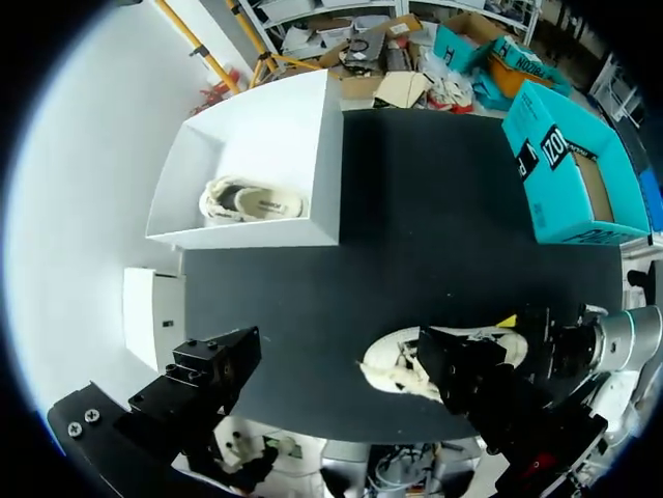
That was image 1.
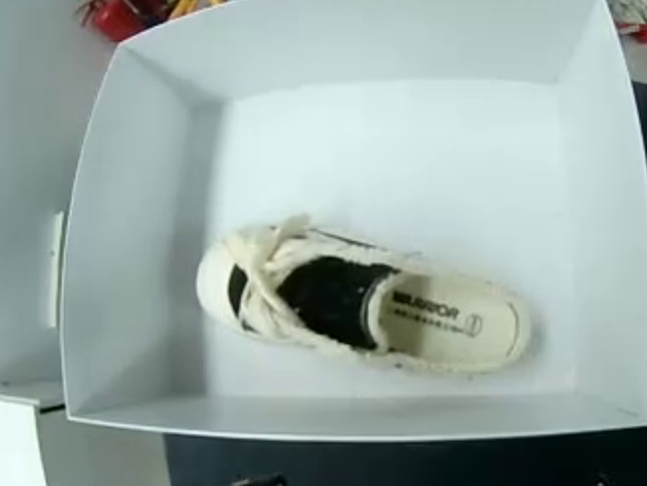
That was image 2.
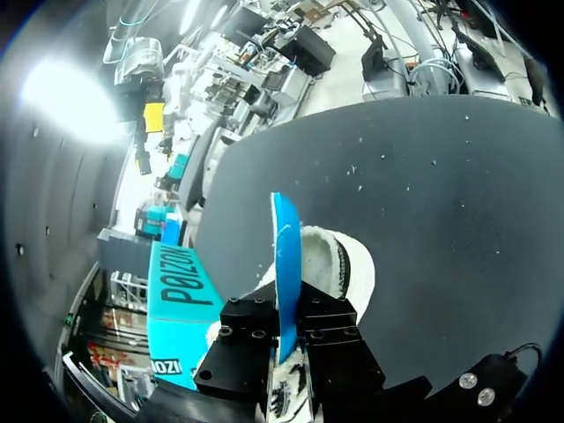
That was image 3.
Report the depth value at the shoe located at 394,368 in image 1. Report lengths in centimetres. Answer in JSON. {"answer_cm": 26.0}
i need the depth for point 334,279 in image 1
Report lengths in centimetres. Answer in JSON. {"answer_cm": 36.1}
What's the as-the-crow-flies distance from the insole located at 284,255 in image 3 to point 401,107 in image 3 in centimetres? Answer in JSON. {"answer_cm": 19.3}
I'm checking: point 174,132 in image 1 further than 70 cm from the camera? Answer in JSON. {"answer": true}
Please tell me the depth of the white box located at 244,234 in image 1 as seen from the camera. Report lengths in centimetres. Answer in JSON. {"answer_cm": 29.8}
